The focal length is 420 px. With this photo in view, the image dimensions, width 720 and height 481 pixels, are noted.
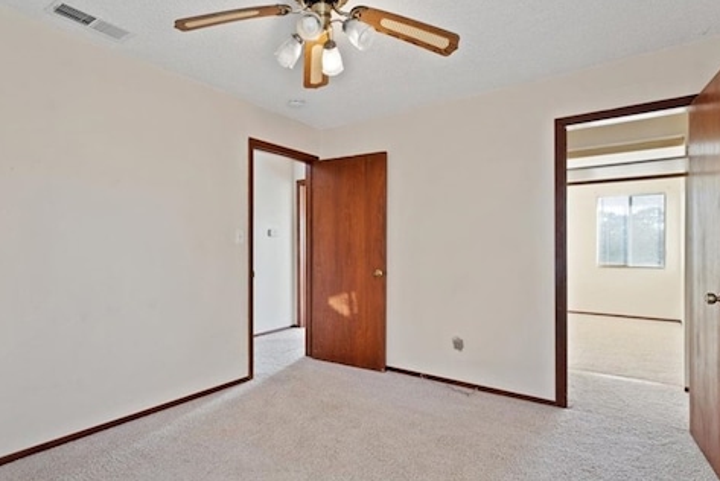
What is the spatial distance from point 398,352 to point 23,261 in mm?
2869

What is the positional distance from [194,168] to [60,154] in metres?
0.90

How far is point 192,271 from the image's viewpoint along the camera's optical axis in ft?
10.0

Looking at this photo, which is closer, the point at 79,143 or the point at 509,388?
the point at 79,143

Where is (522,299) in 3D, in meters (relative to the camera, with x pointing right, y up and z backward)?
(1.20, -0.45, -3.20)

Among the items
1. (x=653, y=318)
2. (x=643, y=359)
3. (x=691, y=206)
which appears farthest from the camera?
(x=653, y=318)

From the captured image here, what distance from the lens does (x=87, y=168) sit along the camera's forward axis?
2433 mm

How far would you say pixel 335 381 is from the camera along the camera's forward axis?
3.52 metres

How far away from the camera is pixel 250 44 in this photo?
253 cm

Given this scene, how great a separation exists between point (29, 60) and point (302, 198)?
3898 mm

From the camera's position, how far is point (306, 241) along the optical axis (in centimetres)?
439

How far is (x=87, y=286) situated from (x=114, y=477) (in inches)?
43.1

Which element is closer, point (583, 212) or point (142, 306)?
point (142, 306)

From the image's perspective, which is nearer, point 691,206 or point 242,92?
point 691,206

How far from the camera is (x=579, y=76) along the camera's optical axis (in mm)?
3057

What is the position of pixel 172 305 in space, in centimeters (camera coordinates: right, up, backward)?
(-134, -47, -291)

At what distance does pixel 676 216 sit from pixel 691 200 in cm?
493

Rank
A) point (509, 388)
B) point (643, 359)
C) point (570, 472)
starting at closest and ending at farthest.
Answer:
point (570, 472), point (509, 388), point (643, 359)

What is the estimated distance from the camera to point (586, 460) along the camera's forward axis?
224 centimetres

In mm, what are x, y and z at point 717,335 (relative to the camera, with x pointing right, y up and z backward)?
(1693, -459, -2090)

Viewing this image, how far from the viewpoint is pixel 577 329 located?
602 centimetres

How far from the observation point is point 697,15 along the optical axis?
2.39 m

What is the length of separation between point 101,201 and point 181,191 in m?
0.58
